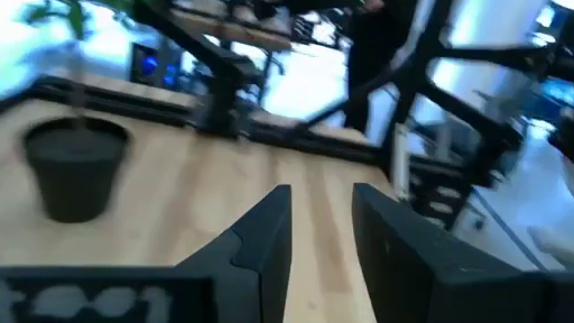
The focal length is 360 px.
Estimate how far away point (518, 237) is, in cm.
237.4
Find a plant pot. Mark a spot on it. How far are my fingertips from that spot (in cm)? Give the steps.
Where the fingertips would meet: at (326, 200), depth ~ 11.0 cm
Plant pot: at (74, 156), depth ~ 42.3 cm
Ahead = object depth - fingertip depth = 42.3 - 11.0 = 31.3 cm
Right of the fingertips ~ -26.6 cm
Down from the fingertips ~ 0.4 cm
Straight-line distance = sqrt(ahead**2 + right**2 + down**2) = sqrt(31.3**2 + (-26.6)**2 + 0.4**2) = 41.1 cm
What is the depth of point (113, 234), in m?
0.445
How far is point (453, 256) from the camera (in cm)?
6.4
